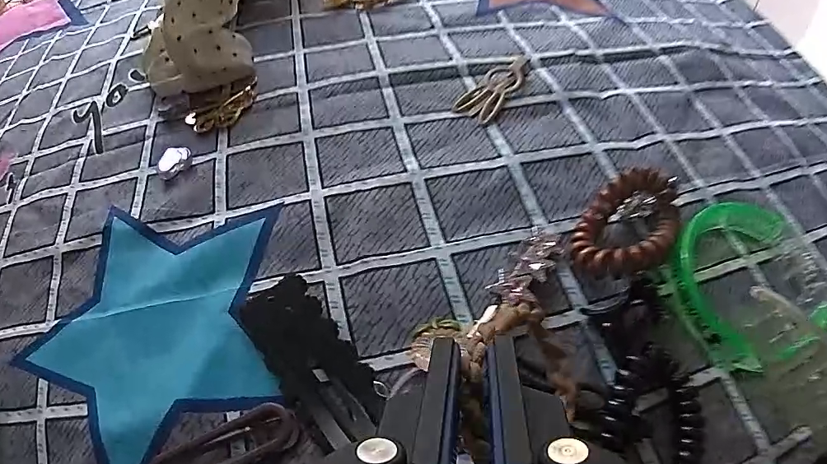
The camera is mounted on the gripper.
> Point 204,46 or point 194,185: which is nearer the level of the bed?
It's point 194,185.
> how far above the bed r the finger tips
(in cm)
The tips are 3.7 cm up.
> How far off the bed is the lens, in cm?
The camera is at 16.0 cm.
